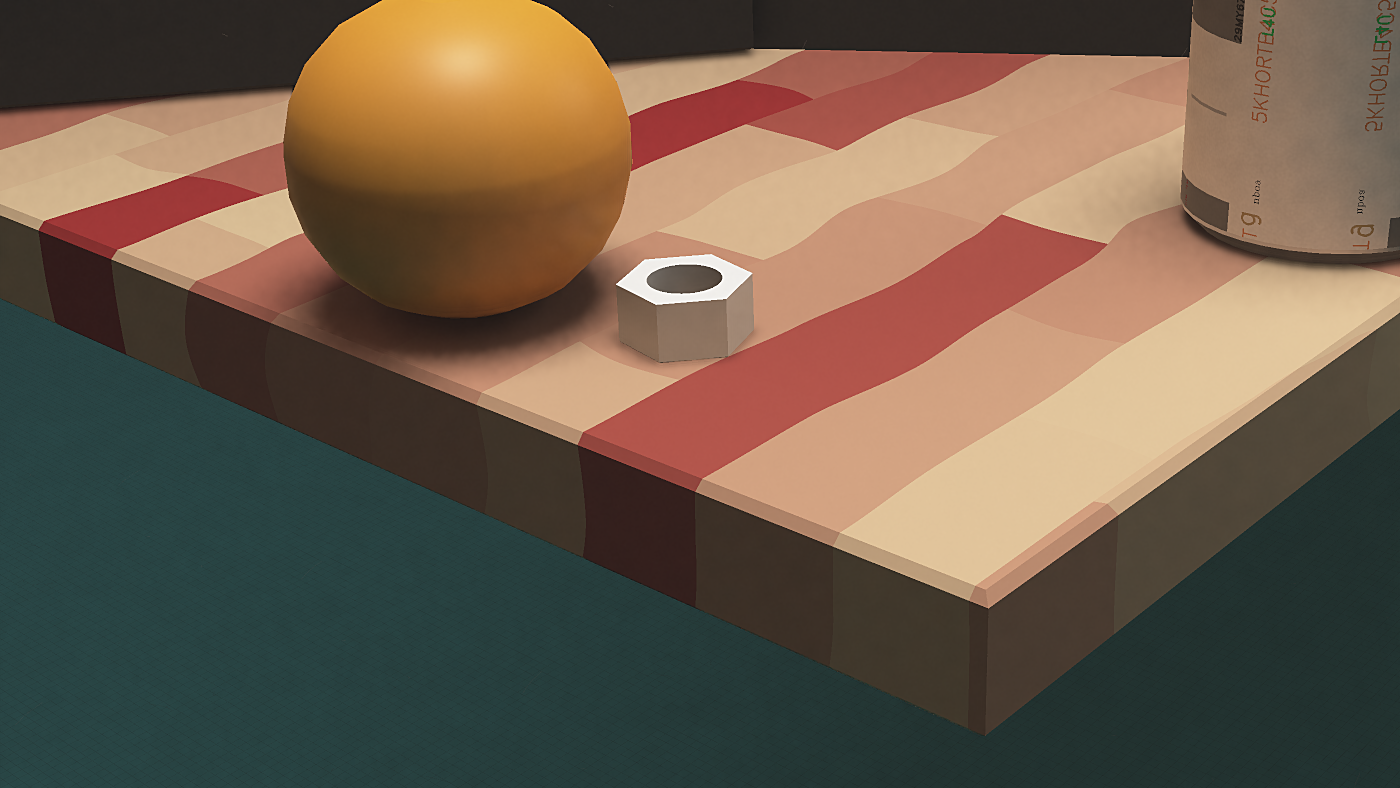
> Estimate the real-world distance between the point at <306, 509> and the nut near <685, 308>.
1.644 m
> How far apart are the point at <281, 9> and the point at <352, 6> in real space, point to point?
0.021 m
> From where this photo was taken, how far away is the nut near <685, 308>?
0.431 m
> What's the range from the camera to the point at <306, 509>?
2.024 m
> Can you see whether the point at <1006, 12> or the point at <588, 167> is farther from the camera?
the point at <1006, 12>
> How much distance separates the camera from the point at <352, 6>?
0.613 m
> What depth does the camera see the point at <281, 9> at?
0.611 m
